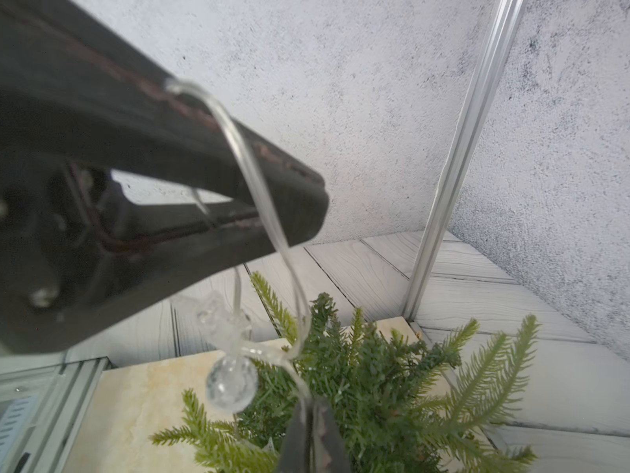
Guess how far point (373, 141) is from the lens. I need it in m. 0.472 m
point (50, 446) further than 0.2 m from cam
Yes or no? yes
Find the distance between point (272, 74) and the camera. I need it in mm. 382 mm
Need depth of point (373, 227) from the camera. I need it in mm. 556 mm
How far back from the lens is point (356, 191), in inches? 20.0 in
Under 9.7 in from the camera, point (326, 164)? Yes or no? no
